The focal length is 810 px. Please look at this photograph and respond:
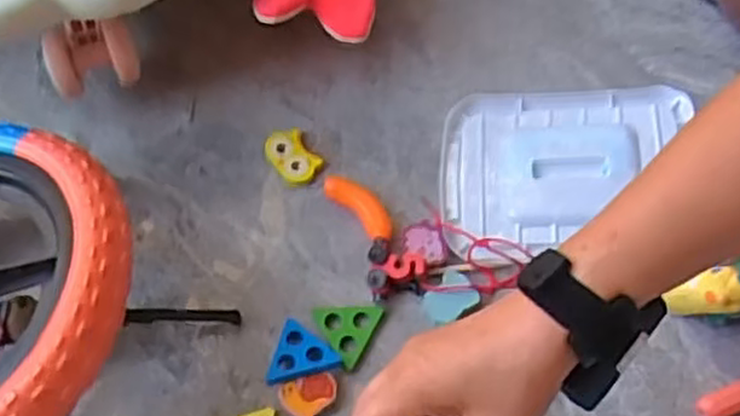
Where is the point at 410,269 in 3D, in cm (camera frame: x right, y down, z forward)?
(3.0, 4.5, 58.9)

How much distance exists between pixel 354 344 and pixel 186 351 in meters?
0.121

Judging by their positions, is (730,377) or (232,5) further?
(232,5)

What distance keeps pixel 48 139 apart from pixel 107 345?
15.2cm

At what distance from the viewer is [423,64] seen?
2.294ft

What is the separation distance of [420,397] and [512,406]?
0.144 feet

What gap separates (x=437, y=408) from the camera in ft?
1.258

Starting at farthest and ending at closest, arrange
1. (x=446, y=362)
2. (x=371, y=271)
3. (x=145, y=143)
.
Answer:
(x=145, y=143)
(x=371, y=271)
(x=446, y=362)

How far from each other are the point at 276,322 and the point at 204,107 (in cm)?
19.8

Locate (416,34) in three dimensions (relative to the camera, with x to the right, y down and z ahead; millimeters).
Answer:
(41, -151, 711)

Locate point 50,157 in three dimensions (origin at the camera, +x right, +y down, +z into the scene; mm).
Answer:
(-204, -32, 521)

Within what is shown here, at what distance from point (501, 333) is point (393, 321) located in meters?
0.213

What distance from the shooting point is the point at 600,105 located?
648 mm

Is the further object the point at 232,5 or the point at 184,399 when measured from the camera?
the point at 232,5

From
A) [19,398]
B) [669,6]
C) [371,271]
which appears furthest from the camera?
[669,6]

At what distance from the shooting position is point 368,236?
0.608 m

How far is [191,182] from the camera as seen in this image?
648 mm

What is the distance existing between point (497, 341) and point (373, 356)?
0.208 m

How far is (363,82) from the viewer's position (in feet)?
2.238

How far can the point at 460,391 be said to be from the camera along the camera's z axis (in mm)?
380

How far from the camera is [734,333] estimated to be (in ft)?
1.943

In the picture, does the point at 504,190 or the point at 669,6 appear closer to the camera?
the point at 504,190

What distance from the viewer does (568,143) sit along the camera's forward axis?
0.634m
